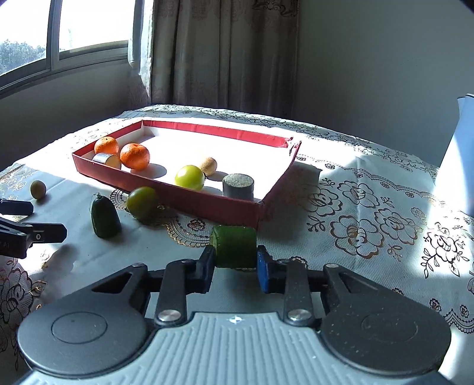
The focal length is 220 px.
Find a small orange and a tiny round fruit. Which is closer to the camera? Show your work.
Small orange: at (134, 155), depth ≈ 28.0 cm
Tiny round fruit: at (190, 177), depth ≈ 24.3 cm
Comparison: 24.3 < 28.0
Answer: tiny round fruit
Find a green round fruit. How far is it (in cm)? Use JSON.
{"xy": [142, 201], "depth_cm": 20.7}
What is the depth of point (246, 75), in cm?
93.0
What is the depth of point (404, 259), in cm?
17.8
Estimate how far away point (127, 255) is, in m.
0.178
